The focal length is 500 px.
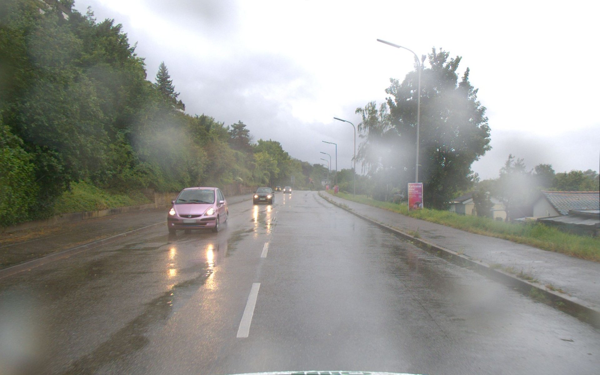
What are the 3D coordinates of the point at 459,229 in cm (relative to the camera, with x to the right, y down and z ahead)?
(541, 152, 1771)

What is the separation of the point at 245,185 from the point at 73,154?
62.8m

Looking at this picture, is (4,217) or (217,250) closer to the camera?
(4,217)

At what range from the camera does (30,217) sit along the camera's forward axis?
629 inches

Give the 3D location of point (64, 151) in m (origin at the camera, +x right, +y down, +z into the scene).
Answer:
(-7.51, -0.97, 15.76)

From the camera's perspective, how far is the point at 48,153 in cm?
1562

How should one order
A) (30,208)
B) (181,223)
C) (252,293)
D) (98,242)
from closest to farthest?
1. (252,293)
2. (98,242)
3. (30,208)
4. (181,223)

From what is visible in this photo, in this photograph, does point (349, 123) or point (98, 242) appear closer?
point (98, 242)

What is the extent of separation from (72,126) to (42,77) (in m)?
1.95

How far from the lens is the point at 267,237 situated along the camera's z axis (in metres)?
15.8

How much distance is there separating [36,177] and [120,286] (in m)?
8.99

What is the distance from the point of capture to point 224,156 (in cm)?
5431

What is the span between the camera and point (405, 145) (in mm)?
40810

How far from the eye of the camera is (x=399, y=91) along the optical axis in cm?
4351

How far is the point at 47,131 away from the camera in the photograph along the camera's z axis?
17.5 metres

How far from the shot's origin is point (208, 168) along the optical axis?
44.5 metres

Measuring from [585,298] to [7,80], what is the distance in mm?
15229

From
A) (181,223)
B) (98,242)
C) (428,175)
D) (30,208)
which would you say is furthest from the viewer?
(428,175)

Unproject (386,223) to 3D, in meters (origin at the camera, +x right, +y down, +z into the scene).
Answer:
(3.39, 1.56, 20.87)

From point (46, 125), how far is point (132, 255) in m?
5.95

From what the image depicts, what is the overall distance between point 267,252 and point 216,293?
473cm

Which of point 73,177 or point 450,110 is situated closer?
point 73,177

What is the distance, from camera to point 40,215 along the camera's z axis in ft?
54.6
